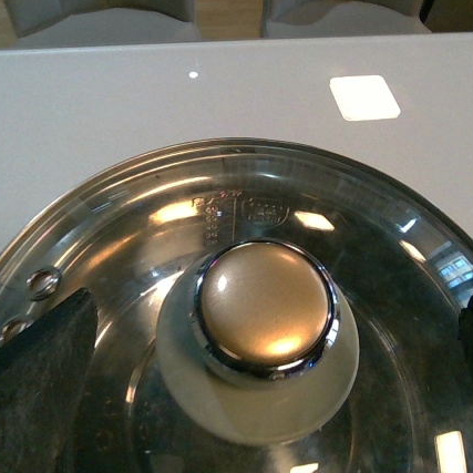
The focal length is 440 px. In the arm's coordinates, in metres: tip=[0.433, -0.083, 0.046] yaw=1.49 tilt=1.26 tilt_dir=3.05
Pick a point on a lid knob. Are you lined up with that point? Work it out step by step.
Lid knob: at (265, 324)
Where the gripper would land if lowered straight down: (265, 346)
Error right in the image ≈ 0.000 m
Error up in the image ≈ 0.006 m
Image right, in the arm's axes = (cos(yaw), sin(yaw)) = (cos(1.49), sin(1.49)) = (0.081, 0.997)
Image up, in the arm's axes = (-sin(yaw), cos(yaw)) = (-0.997, 0.081)
Move = error right * image right + error up * image up = 0.000 * (0.081, 0.997) + 0.006 * (-0.997, 0.081) = (-0.006, 0.000) m
Goal = tip + move = (0.433, -0.083) + (-0.006, 0.000) = (0.427, -0.083) m
Length of the move = sqrt((-0.006)^2 + 0.000^2) = 0.006 m
Lined up (within 0.02 m)? 0.006 < 0.02, so yes
